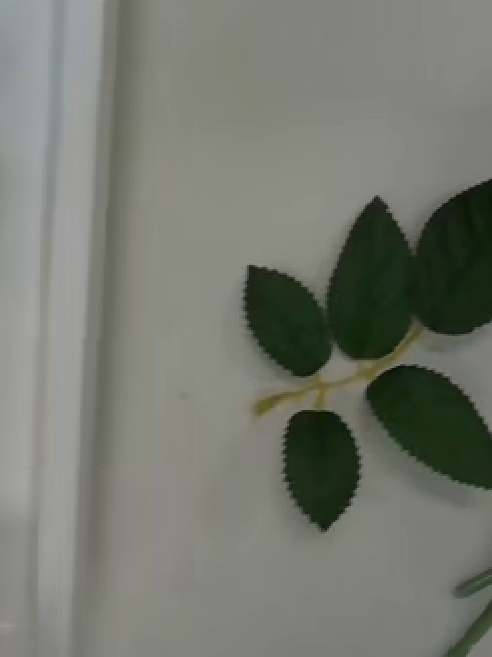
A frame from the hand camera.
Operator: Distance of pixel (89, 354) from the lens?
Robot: 0.265 metres
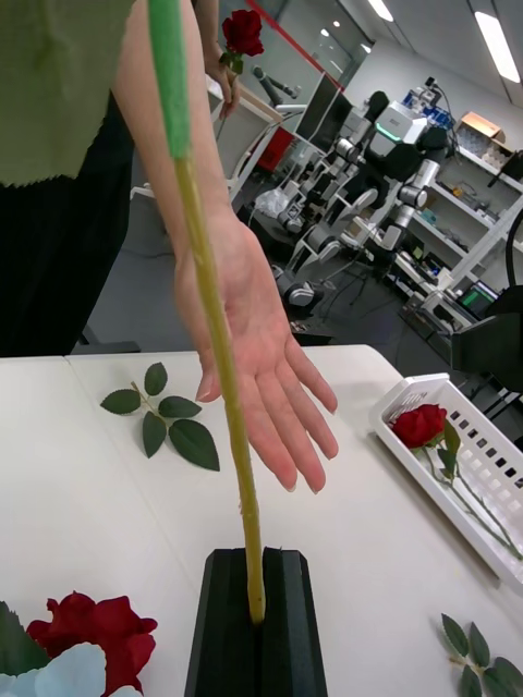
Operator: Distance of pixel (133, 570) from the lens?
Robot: 0.358 metres
